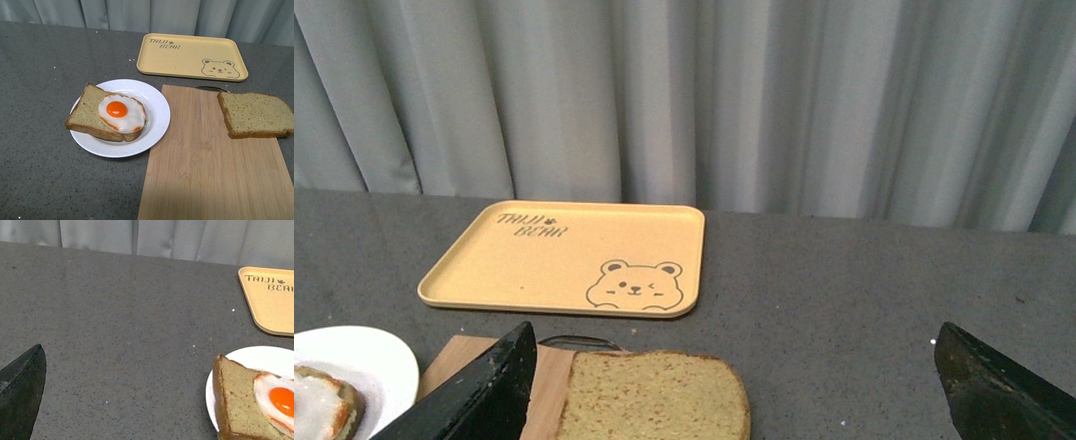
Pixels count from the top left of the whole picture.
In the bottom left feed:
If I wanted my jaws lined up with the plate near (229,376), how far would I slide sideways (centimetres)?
right 9.2 centimetres
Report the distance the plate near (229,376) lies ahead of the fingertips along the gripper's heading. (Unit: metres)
0.205 metres
